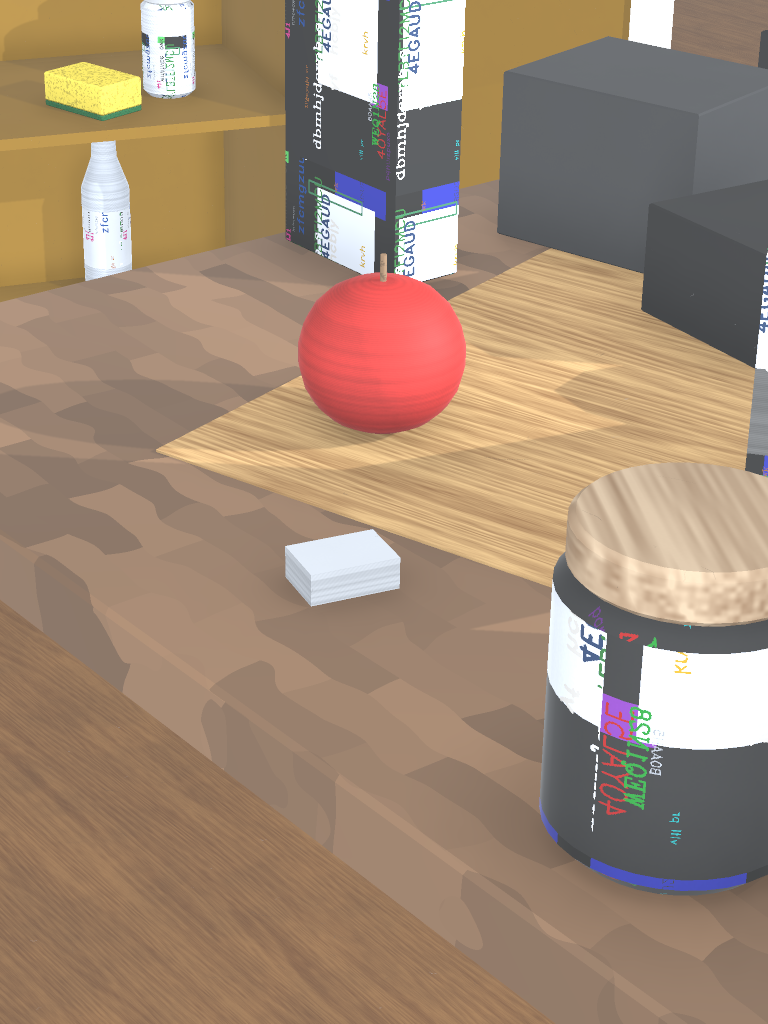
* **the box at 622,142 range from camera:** 38 inches
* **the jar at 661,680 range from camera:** 21 inches
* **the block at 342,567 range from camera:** 28 inches
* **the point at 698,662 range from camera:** 21 inches
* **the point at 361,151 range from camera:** 38 inches
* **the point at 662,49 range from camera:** 41 inches
